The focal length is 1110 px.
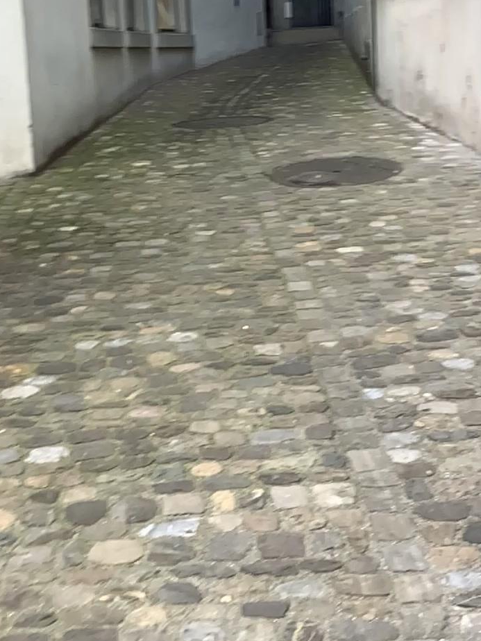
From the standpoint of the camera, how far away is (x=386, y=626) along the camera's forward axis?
2.22 metres

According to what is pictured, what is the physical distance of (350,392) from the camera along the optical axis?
3199 millimetres

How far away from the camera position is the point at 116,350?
3611mm

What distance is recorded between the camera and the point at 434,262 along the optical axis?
4249 mm

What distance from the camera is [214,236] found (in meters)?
4.83

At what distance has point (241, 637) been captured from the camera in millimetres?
2198

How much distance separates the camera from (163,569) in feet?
7.93

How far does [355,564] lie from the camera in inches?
95.1

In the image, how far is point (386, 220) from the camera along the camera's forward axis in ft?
16.0

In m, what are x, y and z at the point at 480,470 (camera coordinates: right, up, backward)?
(0.59, -0.37, -2.74)
